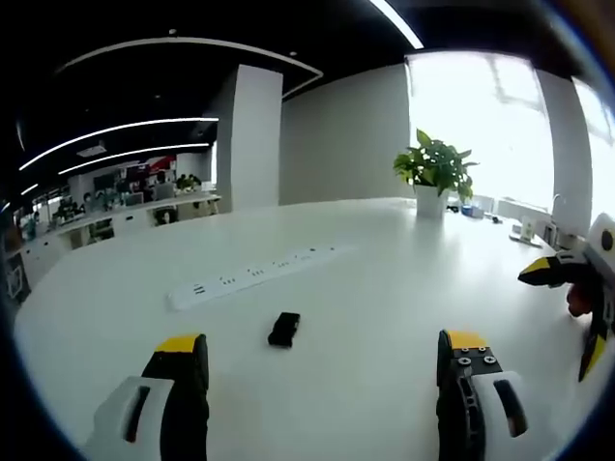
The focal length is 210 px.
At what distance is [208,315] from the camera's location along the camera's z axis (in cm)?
18.2

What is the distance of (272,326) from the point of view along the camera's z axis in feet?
0.568

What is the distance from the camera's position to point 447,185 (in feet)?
2.059

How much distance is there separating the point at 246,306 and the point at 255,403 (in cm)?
11.7

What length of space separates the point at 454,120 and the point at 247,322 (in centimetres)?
254.3

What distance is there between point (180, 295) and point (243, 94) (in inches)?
102.36

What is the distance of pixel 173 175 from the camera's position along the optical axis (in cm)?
523.4

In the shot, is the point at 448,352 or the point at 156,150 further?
the point at 156,150

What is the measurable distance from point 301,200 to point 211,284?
313.0 centimetres

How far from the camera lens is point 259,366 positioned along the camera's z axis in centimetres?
12.5

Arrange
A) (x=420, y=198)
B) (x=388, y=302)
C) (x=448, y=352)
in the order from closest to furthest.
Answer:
(x=448, y=352) < (x=388, y=302) < (x=420, y=198)

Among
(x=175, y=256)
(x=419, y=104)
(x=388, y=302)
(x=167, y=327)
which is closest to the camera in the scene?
(x=167, y=327)

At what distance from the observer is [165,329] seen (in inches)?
5.89

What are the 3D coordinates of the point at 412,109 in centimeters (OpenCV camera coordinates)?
(119.5, -143.8, 186.2)

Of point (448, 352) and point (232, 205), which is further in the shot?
point (232, 205)

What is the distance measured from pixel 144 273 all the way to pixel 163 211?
4.281m

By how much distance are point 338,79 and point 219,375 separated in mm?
3243

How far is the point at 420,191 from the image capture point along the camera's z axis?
0.741 meters

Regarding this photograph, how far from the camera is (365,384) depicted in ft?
0.352

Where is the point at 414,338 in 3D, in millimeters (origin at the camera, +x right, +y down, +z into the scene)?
(94, 95, 145)

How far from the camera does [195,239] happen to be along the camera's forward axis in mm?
447

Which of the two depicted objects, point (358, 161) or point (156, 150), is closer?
point (358, 161)

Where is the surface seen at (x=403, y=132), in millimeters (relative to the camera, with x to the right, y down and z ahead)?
(1089, -1145, 1987)
